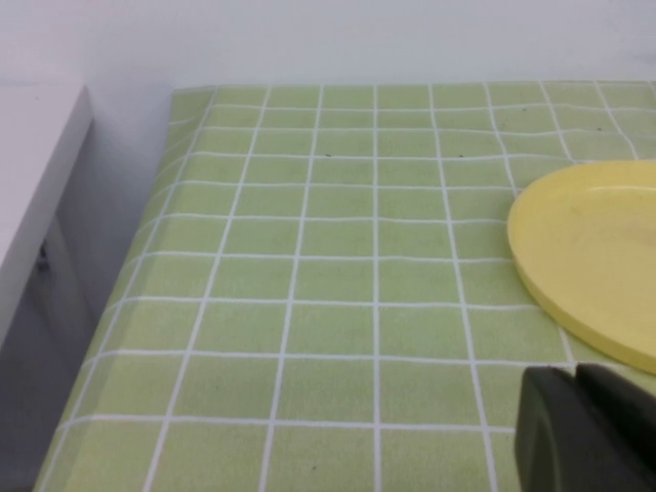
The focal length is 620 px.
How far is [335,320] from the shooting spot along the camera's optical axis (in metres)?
0.317

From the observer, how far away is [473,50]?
0.505 meters

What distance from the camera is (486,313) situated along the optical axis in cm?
32.2

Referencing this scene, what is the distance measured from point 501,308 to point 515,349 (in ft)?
0.094

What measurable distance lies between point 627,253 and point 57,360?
0.558m

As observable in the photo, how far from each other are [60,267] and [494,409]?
18.02 inches

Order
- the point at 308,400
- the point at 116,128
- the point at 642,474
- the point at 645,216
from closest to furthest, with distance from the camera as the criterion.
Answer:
the point at 642,474 → the point at 308,400 → the point at 645,216 → the point at 116,128

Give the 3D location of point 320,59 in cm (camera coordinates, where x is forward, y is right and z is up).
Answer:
(51.0, -0.3, 16.3)

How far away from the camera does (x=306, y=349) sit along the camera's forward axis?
0.302 metres

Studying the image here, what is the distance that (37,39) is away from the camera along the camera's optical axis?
19.56 inches

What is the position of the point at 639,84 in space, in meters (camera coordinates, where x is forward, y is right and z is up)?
(0.520, 0.261, 0.145)

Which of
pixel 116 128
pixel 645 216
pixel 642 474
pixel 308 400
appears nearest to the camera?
pixel 642 474

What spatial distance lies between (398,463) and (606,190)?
0.832 ft

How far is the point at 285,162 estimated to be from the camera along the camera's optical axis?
43.5cm

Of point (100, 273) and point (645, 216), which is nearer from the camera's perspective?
point (645, 216)

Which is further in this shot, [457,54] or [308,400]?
[457,54]

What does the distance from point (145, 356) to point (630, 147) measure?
36.2 centimetres

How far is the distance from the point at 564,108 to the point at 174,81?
0.315m

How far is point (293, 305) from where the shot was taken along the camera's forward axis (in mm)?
325

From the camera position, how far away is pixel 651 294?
0.336m

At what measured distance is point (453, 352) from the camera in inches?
11.89

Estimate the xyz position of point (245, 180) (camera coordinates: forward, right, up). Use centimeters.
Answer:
(41.6, -5.3, 5.3)

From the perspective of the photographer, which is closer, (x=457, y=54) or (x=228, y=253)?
(x=228, y=253)
